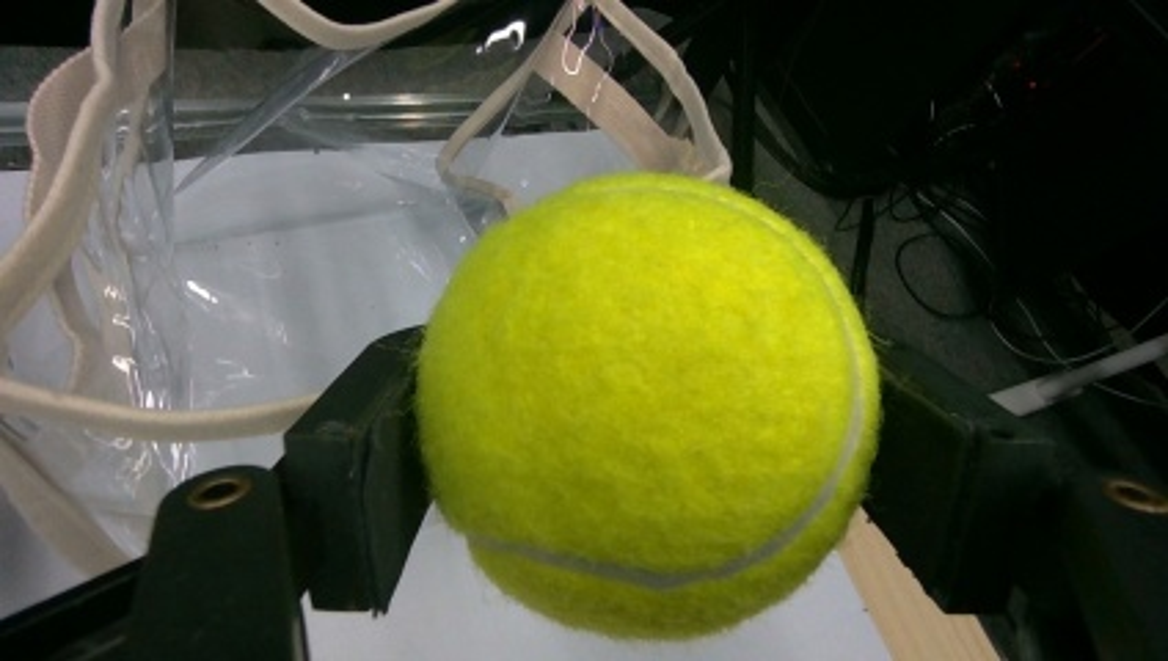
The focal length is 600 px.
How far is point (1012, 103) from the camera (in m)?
1.532
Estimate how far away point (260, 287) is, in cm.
35.7
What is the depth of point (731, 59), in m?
1.420
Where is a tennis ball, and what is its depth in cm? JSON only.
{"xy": [645, 403], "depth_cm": 6.8}
